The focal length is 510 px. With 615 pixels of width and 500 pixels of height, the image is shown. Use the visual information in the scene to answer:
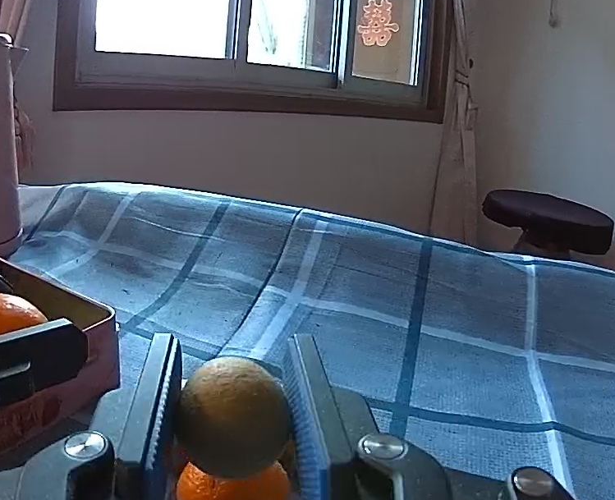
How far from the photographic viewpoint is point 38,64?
103.2 centimetres

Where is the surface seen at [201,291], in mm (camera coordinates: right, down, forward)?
(-90, 36, 423)

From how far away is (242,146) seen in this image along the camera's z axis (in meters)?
1.572

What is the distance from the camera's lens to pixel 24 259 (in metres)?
0.441

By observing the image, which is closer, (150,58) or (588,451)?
(588,451)

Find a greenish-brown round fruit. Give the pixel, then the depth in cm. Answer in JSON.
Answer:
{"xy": [232, 415], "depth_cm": 9.9}

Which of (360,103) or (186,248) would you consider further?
(360,103)

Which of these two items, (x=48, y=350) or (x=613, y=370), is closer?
(x=48, y=350)

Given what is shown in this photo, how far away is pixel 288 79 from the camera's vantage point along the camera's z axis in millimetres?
1722

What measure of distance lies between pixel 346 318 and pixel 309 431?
320mm

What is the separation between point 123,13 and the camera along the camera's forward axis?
1.241 metres

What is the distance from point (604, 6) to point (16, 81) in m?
2.467

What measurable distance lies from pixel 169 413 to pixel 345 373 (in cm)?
25.9

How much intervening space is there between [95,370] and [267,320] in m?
0.149

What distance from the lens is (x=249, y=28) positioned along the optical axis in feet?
4.994

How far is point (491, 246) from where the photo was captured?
243.7cm

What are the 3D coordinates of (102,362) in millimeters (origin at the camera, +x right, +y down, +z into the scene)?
(-118, 68, 274)

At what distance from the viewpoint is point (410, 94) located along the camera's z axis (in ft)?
7.394

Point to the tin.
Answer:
(91, 318)
